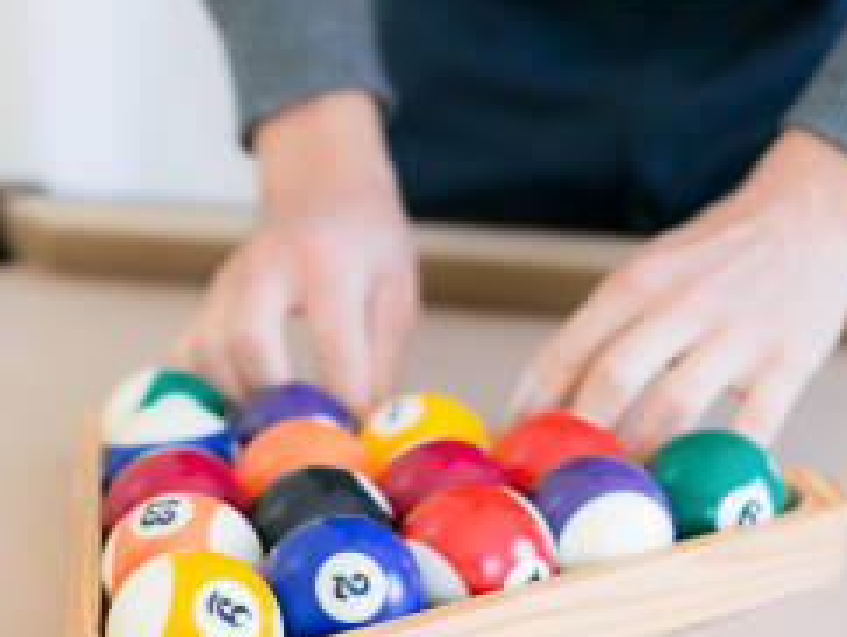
**Question:** Distance from the blue billiard ball @ column 341, row 579 to the green billiard ball @ column 719, row 481? A rough figure will do.
**Answer:** Straight line: 18 cm.

**Question:** i need the depth for the pool ball @ column 194, row 610
A rough figure will do.
**Answer:** I'd estimate 88 cm.

**Question:** Guess how far the green billiard ball @ column 719, row 481 is from the lens. A rough figure will do.
**Answer:** The depth is 100 cm.

**Question:** need distance the red billiard ball @ column 477, row 540 to point column 369, row 369
A rough figure will do.
**Answer:** Somewhere around 23 cm.

**Question:** Camera distance of the red billiard ball @ column 477, row 540? A rough figure will do.
**Answer:** 95 cm or so.

**Question:** what is distance between the pool ball @ column 194, row 610 and the purple billiard ball @ column 603, row 512
A rough figure will do.
**Answer:** Looks like 19 cm.

**Question:** What is the true 3D distance from point column 789, row 292 to point column 421, row 50? A rough figure will do.
**Answer:** ~44 cm

